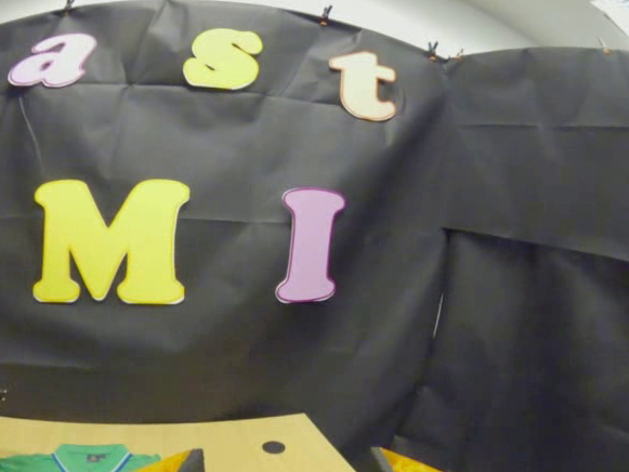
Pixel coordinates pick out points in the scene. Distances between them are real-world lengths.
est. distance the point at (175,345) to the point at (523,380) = 34.5 in.
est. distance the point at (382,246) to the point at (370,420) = 23.9 in.
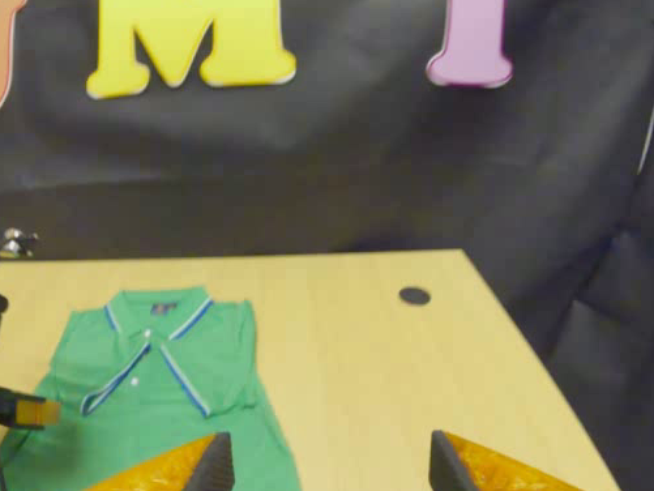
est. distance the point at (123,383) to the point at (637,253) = 38.8 in.
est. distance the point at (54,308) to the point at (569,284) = 43.1 in.
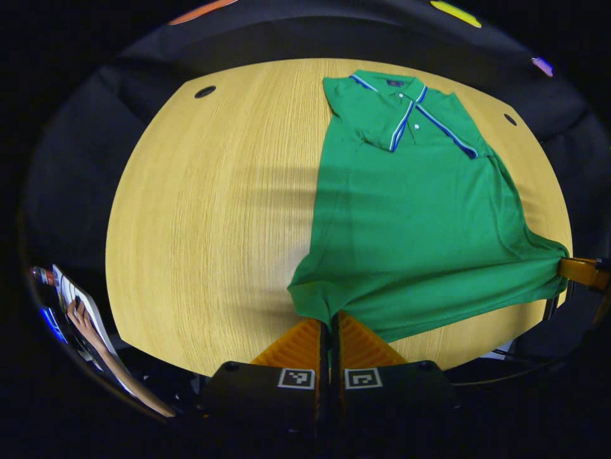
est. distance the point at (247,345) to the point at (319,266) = 5.6 in.
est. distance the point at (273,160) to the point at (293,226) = 4.1 in.
